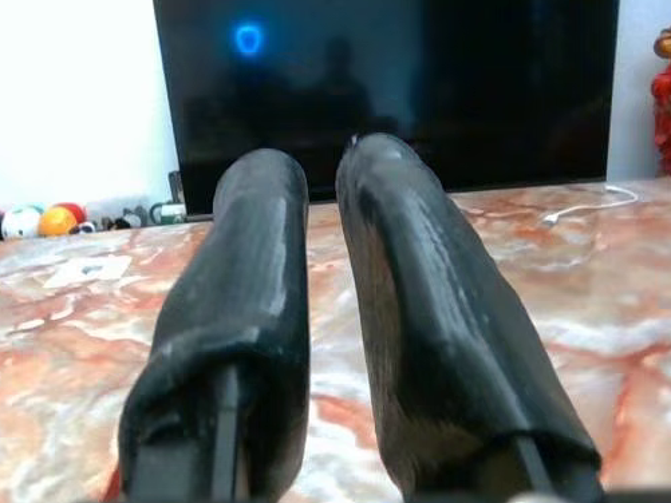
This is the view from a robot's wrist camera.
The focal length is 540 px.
Compute the norm of the vector from the point at (139, 332) to the point at (602, 232). In inches, please. Just the number.
23.1
Compute the norm of the vector from the point at (639, 304) to the point at (117, 289). In inches, please. Just the number.
22.9
Compute the norm of the vector from the point at (43, 435) to the point at (35, 264). In inches, please. Just the number.
18.5
Report the depth value at the point at (639, 304). In inches, please. Just the number.
20.3
How far into the scene is the point at (602, 232), counting from the camera (inches)? Just the number.
28.2
quick check: the point at (117, 289) or the point at (139, 332) closer to cam?
point at (139, 332)
Work out how much farther the point at (35, 264) lies from the camera than the point at (43, 435) does. In inches, please. Just the number.
15.3
How far does the camera sit from the point at (454, 210) (inches)? Just the number.
3.2
